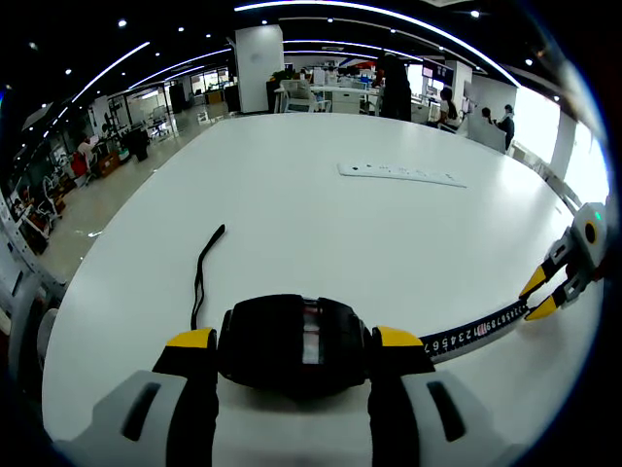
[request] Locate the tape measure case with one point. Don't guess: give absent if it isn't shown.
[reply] x=297, y=349
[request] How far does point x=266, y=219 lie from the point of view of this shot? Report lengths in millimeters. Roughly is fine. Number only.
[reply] 253
